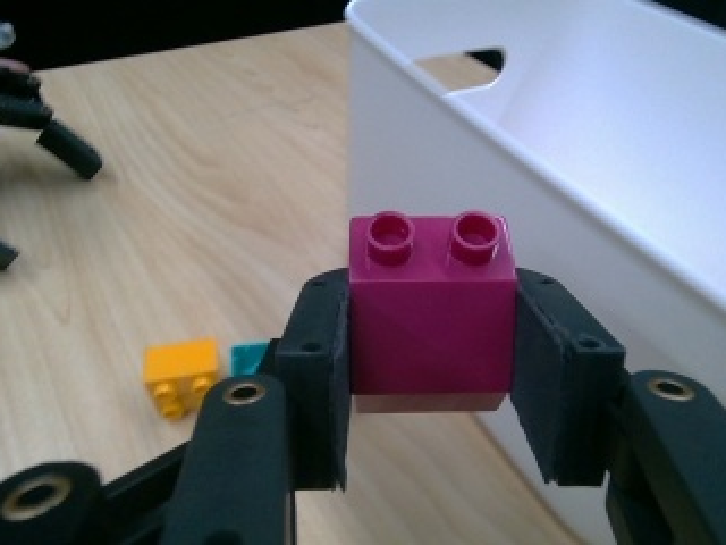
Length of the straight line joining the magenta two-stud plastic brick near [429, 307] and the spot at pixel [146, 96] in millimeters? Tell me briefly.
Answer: About 451 mm, straight-line.
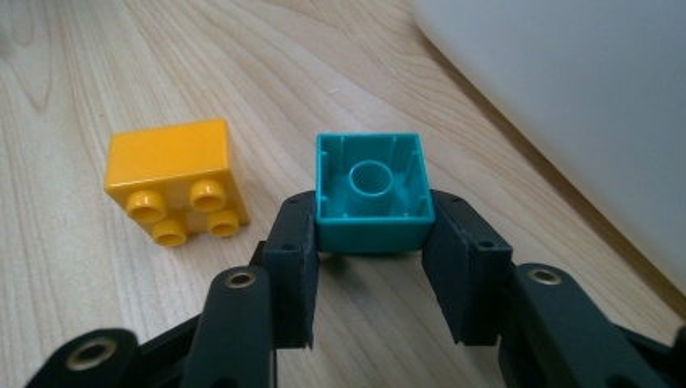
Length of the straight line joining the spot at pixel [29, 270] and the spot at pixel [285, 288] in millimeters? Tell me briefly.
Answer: About 94 mm, straight-line.
